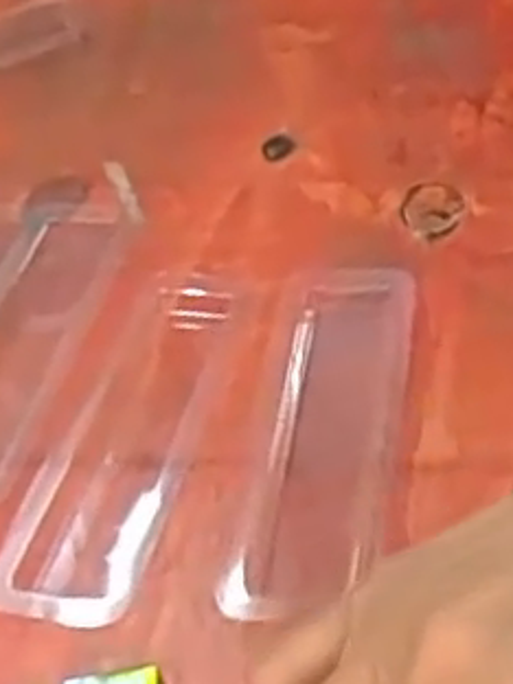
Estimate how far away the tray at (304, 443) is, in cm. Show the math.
Edge pixels: (364, 267), (286, 615)
Real size ~ 11.5 cm
Apparent size = sqrt((364 - 286)**2 + (615 - 267)**2) = 357 px
Focal length ~ 1220 px
Distance = focal length * real size / apparent size = 1220 * 11.5 / 357 = 39.3 cm
